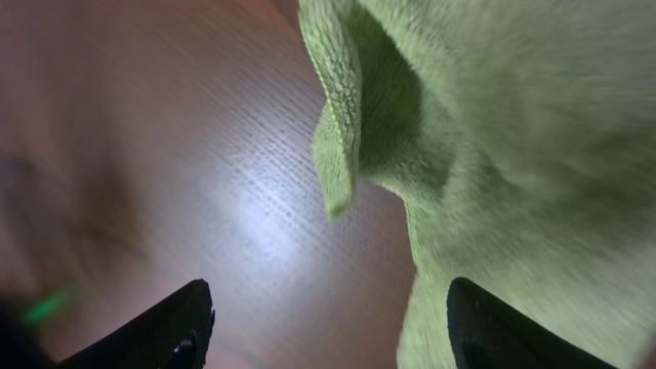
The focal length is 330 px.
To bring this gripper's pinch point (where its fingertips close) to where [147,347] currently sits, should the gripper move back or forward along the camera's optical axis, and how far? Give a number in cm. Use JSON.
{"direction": "back", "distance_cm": 3.2}

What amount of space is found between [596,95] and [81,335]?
393mm

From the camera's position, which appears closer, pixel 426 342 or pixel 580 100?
pixel 580 100

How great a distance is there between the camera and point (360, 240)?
0.184 metres

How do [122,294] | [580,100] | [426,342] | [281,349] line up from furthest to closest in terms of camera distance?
[122,294], [281,349], [426,342], [580,100]

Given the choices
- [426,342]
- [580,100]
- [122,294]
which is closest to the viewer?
[580,100]

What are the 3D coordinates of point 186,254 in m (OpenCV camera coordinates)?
(-0.094, 0.049, 0.225)

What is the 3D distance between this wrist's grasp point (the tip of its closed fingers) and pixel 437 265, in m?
0.092

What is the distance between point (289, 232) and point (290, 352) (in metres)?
0.086

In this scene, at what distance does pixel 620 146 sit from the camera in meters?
0.132

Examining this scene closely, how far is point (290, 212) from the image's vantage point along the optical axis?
192 mm

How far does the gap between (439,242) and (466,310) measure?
84 millimetres

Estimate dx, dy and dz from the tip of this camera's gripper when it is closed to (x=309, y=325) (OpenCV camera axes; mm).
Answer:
(-10, 55, 114)

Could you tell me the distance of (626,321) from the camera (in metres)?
0.144

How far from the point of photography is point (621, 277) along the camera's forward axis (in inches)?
5.54

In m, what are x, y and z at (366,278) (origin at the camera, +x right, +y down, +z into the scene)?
(0.024, 0.054, 0.189)

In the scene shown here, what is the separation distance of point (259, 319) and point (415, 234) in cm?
12.1

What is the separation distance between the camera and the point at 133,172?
22.0cm

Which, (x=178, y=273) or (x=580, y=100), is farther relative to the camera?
(x=178, y=273)

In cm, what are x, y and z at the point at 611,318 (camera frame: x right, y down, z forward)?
(12.6, 6.0, 14.5)

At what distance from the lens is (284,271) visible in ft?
0.668

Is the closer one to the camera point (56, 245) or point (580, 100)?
point (580, 100)

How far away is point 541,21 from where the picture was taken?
0.132m

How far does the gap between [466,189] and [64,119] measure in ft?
0.853

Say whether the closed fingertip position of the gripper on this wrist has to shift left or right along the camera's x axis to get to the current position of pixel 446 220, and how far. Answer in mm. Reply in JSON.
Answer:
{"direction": "right", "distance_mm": 59}

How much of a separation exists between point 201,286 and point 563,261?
0.496ft

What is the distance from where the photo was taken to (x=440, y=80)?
0.146m
